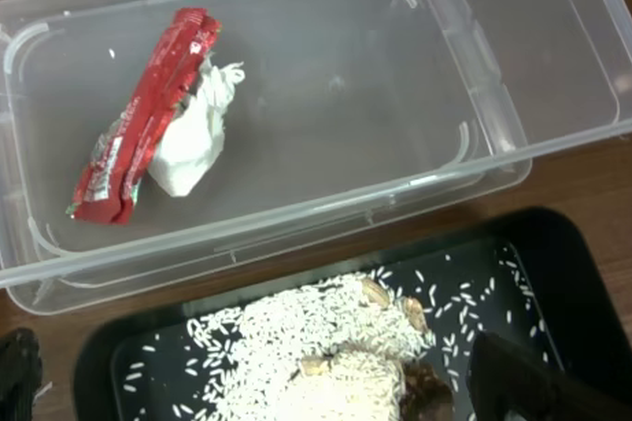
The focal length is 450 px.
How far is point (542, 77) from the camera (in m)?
0.245
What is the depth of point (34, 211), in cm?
23.8
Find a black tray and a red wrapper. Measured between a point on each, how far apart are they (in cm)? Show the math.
Black tray: at (527, 244), depth: about 26.2 cm
Red wrapper: at (122, 155), depth: about 21.1 cm
Difference in the image plane: about 23.0 cm
Depth difference = 26.2 - 21.1 = 5.1 cm
Total distance = sqrt(difference in the image plane^2 + depth difference^2) = sqrt(23.0^2 + 5.1^2) = 23.6 cm
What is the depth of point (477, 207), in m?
0.275
